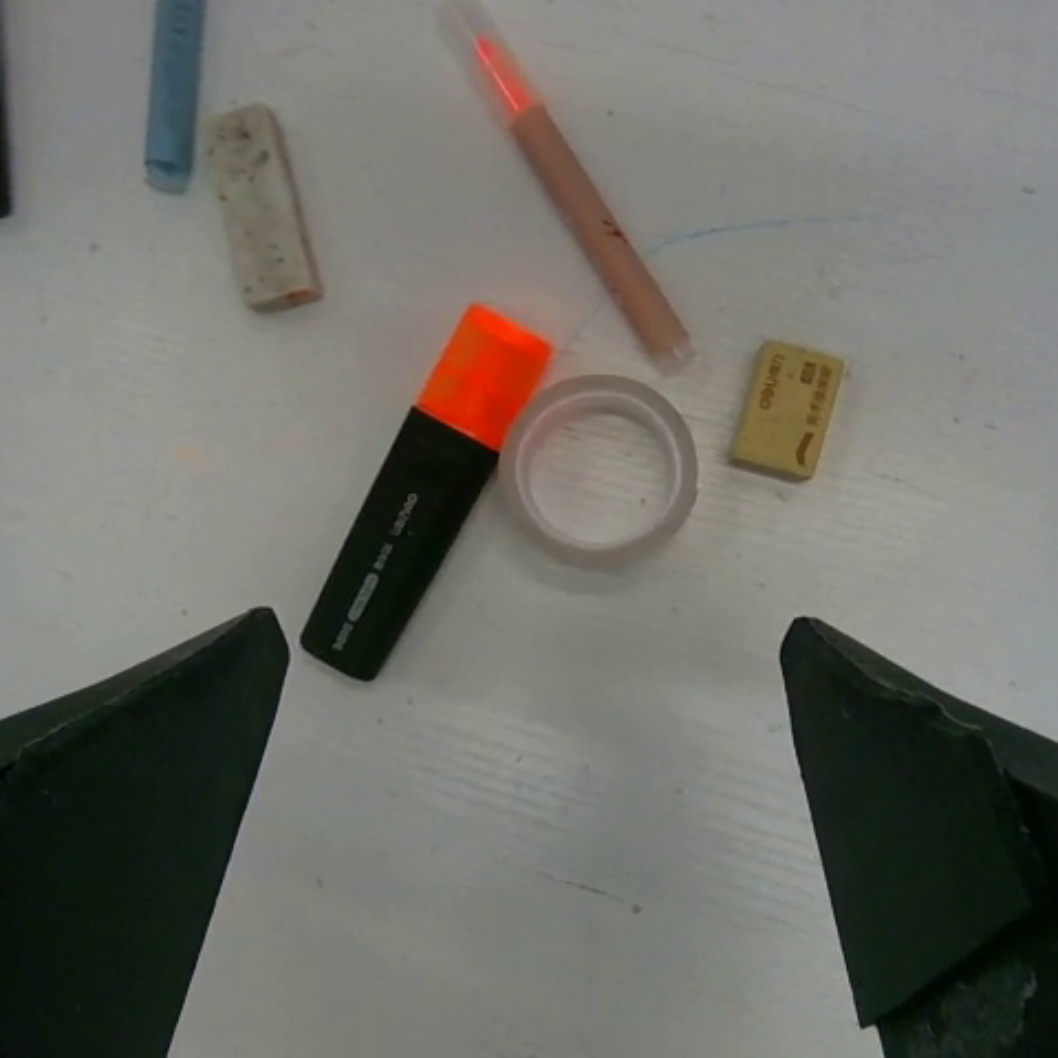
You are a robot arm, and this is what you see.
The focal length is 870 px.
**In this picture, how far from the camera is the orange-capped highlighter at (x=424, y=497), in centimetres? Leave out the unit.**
22.8

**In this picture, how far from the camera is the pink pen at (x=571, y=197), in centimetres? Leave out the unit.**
23.2

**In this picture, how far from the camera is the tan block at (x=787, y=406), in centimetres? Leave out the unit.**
22.2

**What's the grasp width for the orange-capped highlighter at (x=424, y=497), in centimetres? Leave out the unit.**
2.6

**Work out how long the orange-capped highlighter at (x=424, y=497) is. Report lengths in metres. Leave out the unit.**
0.104

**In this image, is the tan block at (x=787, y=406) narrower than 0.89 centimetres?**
No

